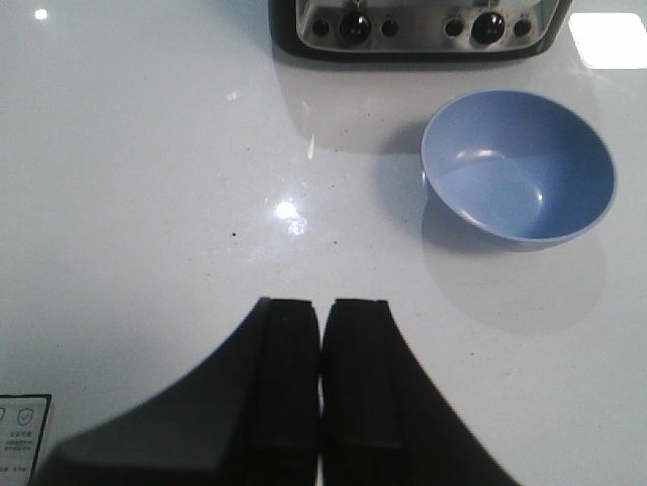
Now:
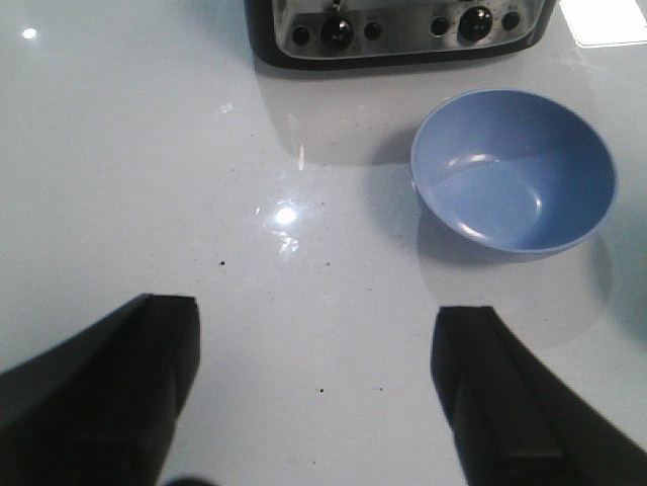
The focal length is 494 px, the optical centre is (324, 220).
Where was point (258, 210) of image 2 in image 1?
[270, 189]
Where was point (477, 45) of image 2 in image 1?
[489, 48]
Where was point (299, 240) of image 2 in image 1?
[308, 219]
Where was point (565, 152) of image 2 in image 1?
[568, 151]
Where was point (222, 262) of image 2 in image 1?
[234, 234]
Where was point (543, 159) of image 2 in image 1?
[547, 157]
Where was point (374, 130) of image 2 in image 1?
[386, 121]
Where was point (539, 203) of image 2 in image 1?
[541, 197]
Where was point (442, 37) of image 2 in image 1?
[456, 39]
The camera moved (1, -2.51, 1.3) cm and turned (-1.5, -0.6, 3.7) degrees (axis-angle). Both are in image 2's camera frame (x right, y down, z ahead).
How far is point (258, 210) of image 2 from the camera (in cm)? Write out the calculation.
Same point in image 1: (270, 189)
Lens distortion: small
Without the rotation = (270, 189) rotated by (1.5, 0.6, -3.7) degrees = (273, 179)
Shift in y = 179 - 210 = -31 px
Pixels from centre = 179 - 220 = -41 px
Depth = (focal length * move down - pixels from centre * move ahead) / shift = (494 * (-2.51) - (-41) * 1.3) / (-31) = (-1239.94 - (-53.3)) / (-31) = -1186.64 / (-31) = 38.3 cm
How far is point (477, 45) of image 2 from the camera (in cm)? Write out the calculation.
Same point in image 1: (489, 48)
Lens distortion: small
Without the rotation = (489, 48) rotated by (1.5, 0.6, -3.7) degrees = (484, 22)
Shift in y = 22 - 45 = -23 px
Pixels from centre = 22 - 220 = -198 px
Depth = (focal length * move down - pixels from centre * move ahead) / shift = (494 * (-2.51) - (-198) * 1.3) / (-23) = (-1239.94 - (-257.4)) / (-23) = -982.54 / (-23) = 42.7 cm
